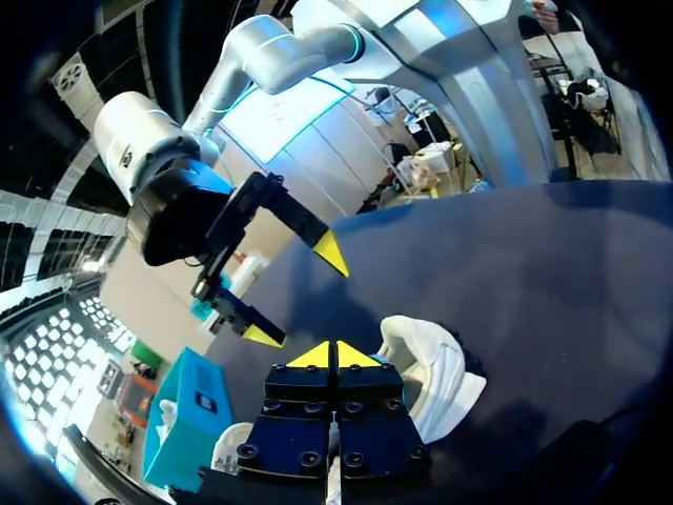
**Question:** How far away from the viewer does the surface at <303, 138> sit?
(A) 1.18 meters
(B) 3.92 meters
(C) 7.16 meters
(D) 2.15 meters
**Answer:** D

**Question:** How far away from the viewer does the surface at <264, 216> sit?
(A) 2.06 meters
(B) 1.40 meters
**Answer:** A

**Question:** How far away from the viewer does the surface at <446, 126> sit?
(A) 0.62 meters
(B) 1.14 meters
(C) 2.10 meters
(D) 0.34 meters
**Answer:** C

**Question:** How far away from the viewer does the surface at <467, 130> sit?
(A) 4.53 meters
(B) 0.52 meters
(C) 2.21 meters
(D) 1.08 meters
**Answer:** B

**Question:** How far away from the viewer does the surface at <488, 134> sit?
(A) 0.94 meters
(B) 0.09 meters
(C) 0.44 meters
(D) 0.20 meters
**Answer:** C

**Question:** How far away from the viewer does the surface at <347, 242> sit?
(A) 1.05 meters
(B) 0.34 meters
(C) 1.86 meters
(D) 0.59 meters
**Answer:** D

**Question:** How far into the scene is the surface at <225, 317>, counting from the camera?
(A) 0.37 meters
(B) 0.19 meters
(C) 0.74 meters
(D) 0.09 meters
**Answer:** B

